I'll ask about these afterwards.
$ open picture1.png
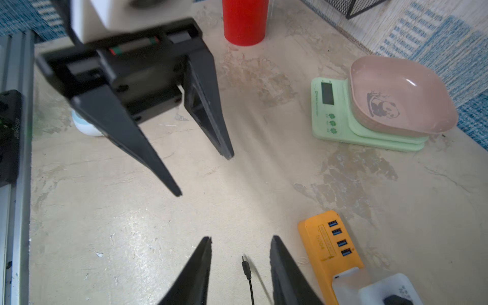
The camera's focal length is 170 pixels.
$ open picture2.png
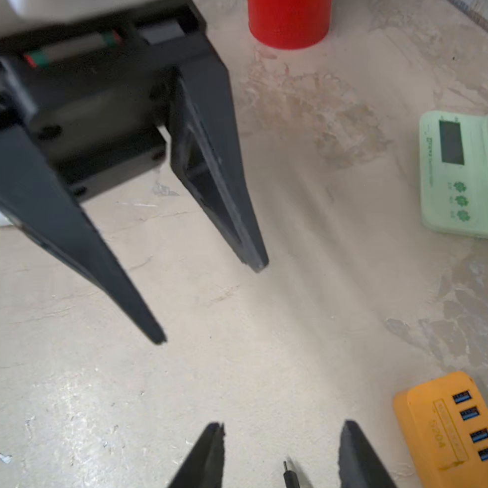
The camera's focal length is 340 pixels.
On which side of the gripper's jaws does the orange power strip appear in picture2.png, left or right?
Right
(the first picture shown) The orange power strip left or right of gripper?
Right
